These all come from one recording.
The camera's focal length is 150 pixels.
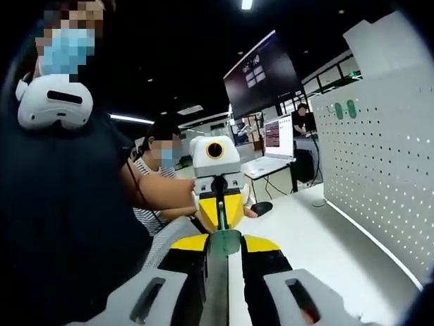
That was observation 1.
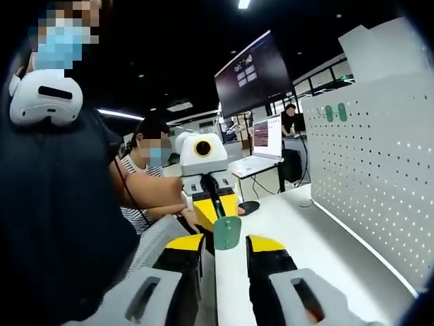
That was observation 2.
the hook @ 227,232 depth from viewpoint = 123 mm.
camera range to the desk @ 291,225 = 396 mm.
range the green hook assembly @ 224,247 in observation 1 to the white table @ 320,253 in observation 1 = 310 mm.
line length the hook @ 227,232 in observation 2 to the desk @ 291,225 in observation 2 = 378 mm.
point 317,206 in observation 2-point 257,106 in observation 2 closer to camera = Point 317,206 in observation 2.
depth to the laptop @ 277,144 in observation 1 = 839 mm.
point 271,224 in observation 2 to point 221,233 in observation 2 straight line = 383 mm.
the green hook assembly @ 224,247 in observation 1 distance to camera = 113 mm.
